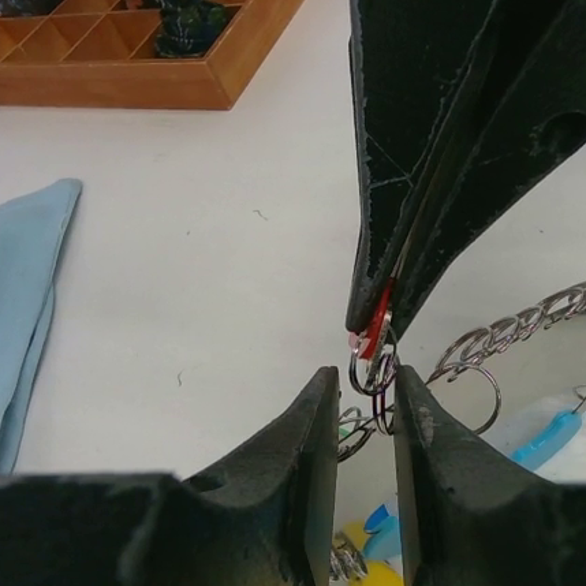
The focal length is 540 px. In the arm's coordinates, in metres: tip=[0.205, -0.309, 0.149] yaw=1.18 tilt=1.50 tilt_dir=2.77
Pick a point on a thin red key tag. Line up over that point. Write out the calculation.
Thin red key tag: pixel (377, 313)
Where the gripper would land: (364, 376)
Gap right in the image ≈ 0.010 m
Gap up in the image ≈ 0.001 m
Image right, in the arm's axes = (cos(yaw), sin(yaw)) = (cos(1.18), sin(1.18)) = (0.381, 0.925)
Image up, in the arm's axes = (-sin(yaw), cos(yaw)) = (-0.925, 0.381)
Move = gap right × image right + gap up × image up = 0.010 × (0.381, 0.925) + 0.001 × (-0.925, 0.381) = (0.003, 0.010) m
New position = tip + move = (0.205, -0.309) + (0.003, 0.010) = (0.208, -0.299) m
Distance to move = √(0.003² + 0.010²) = 0.010 m
Lined up before moving (within 0.02 m)? 0.010 < 0.02, so yes
